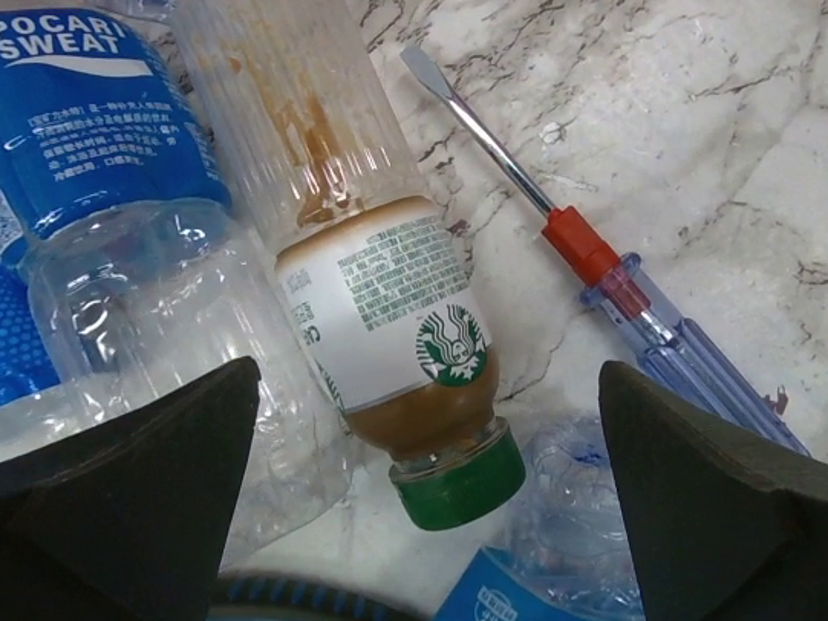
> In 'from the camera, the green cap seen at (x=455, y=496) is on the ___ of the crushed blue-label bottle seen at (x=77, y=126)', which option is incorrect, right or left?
left
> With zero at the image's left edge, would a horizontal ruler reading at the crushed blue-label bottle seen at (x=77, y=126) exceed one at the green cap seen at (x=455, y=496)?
no
